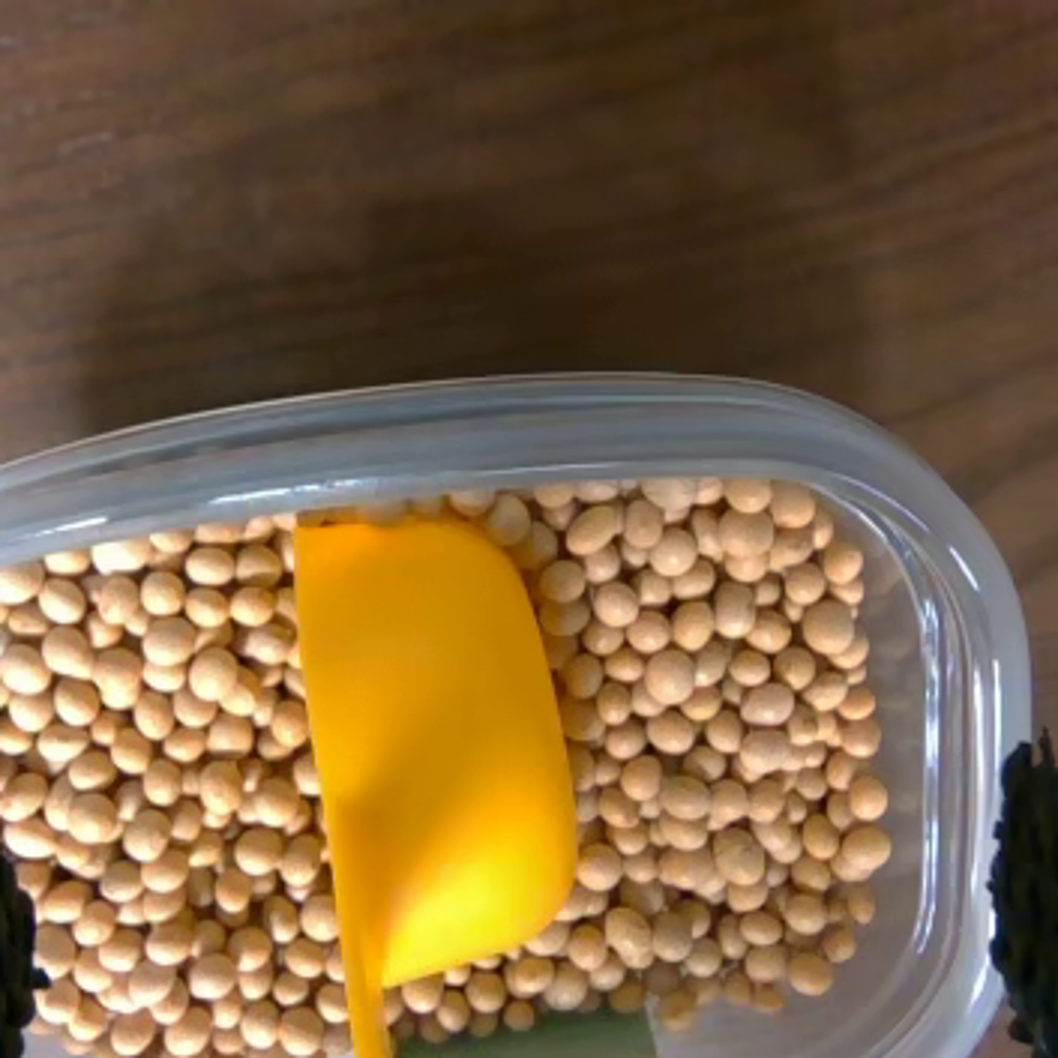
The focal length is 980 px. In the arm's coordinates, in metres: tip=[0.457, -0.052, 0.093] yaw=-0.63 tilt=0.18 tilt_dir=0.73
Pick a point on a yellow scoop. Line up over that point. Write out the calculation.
Yellow scoop: at (430, 684)
Spot straight below the gripper: (467, 740)
Error right in the picture: about -0.005 m
Error up in the picture: about 0.006 m
Picture right, in the arm's axes = (cos(yaw), sin(yaw)) = (cos(-0.63), sin(-0.63)) = (0.808, -0.589)
Picture up, in the arm's axes = (-sin(yaw), cos(yaw)) = (0.589, 0.808)
Move = error right * picture right + error up * picture up = -0.005 * (0.808, -0.589) + 0.006 * (0.589, 0.808) = (-0.001, 0.008) m
Target = tip + move = (0.457, -0.052) + (-0.001, 0.008) = (0.456, -0.044) m
Distance to move = sqrt((-0.001)^2 + 0.008^2) = 0.008 m
Lined up before the move (within 0.02 m)? 0.008 < 0.02, so yes
